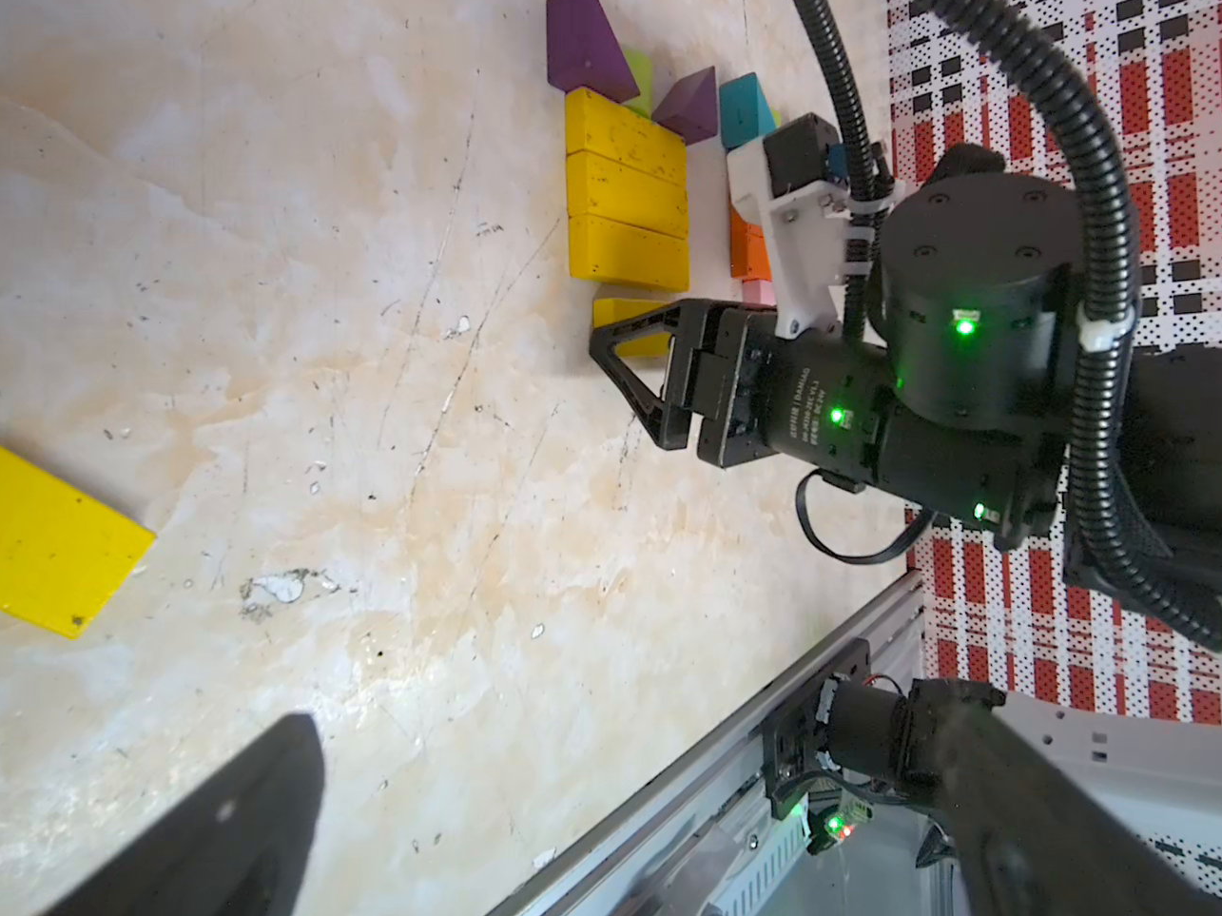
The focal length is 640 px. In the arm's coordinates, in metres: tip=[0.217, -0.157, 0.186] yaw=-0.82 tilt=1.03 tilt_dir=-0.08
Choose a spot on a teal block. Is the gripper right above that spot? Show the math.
Teal block: pixel (742, 107)
Where the gripper would land: (212, 613)
Offset right in the picture ≈ 0.286 m
Offset up in the picture ≈ 0.277 m
Picture right, in the arm's axes = (cos(yaw), sin(yaw)) = (cos(-0.82), sin(-0.82)) = (0.682, -0.731)
Picture up, in the arm's axes = (-sin(yaw), cos(yaw)) = (0.731, 0.682)
Move = offset right × picture right + offset up × picture up = 0.286 × (0.682, -0.731) + 0.277 × (0.731, 0.682) = (0.398, -0.020) m
New position = tip + move = (0.217, -0.157) + (0.398, -0.020) = (0.615, -0.177) m
Length of the move = √(0.398² + (-0.020)²) = 0.399 m
Lined up (within 0.02 m)? 0.399 ≥ 0.02, so no
